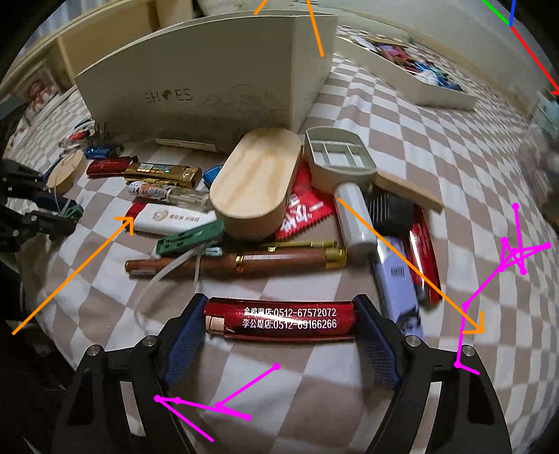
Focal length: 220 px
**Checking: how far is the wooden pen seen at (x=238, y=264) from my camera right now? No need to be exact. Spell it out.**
One hundred fourteen millimetres.

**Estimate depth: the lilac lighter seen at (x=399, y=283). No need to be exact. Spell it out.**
One hundred eight millimetres.

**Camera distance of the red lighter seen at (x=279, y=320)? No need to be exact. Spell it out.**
One hundred millimetres.

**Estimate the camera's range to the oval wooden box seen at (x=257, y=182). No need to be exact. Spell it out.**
One hundred seventeen millimetres.

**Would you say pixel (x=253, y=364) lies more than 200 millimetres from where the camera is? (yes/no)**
No.

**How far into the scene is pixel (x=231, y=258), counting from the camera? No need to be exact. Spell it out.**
One hundred fifteen millimetres.

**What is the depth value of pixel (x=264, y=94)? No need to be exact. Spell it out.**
One hundred thirty-one millimetres.

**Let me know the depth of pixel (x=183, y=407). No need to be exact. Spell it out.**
Eighty-one millimetres.

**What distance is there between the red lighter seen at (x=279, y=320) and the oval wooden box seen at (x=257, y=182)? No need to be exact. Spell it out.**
Seventy-four millimetres.

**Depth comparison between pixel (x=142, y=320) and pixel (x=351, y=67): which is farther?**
Pixel (x=351, y=67).

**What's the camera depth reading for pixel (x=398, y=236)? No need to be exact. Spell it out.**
One hundred twenty-three millimetres.

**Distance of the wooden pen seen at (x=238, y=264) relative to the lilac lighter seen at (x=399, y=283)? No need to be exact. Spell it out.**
Ninety-one millimetres.

